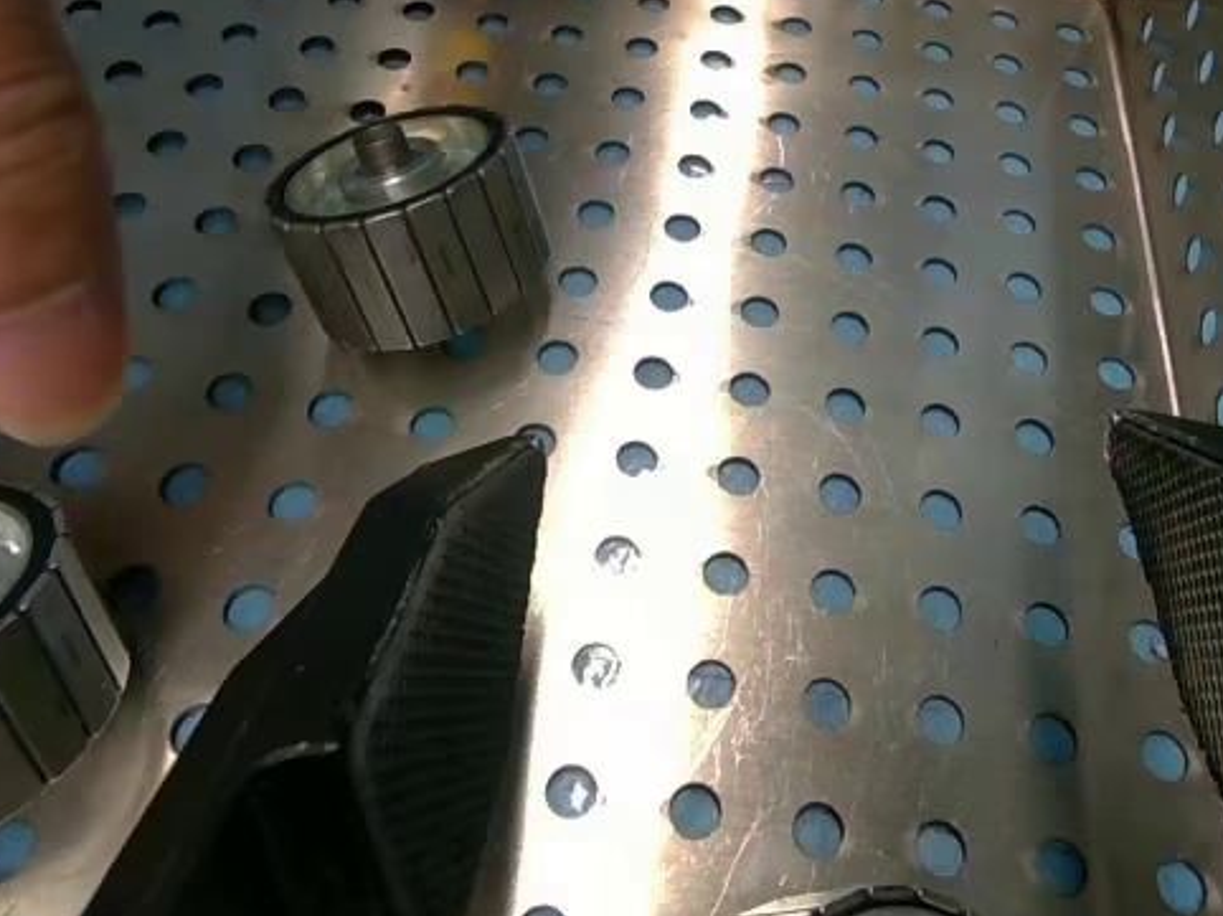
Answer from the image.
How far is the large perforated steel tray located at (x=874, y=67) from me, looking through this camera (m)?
Maybe 0.197 m.
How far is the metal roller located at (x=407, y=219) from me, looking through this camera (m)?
Maybe 0.127 m.
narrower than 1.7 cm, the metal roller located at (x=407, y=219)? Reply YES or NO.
NO
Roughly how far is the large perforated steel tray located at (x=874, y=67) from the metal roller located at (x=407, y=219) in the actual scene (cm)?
Approximately 10.5 cm.
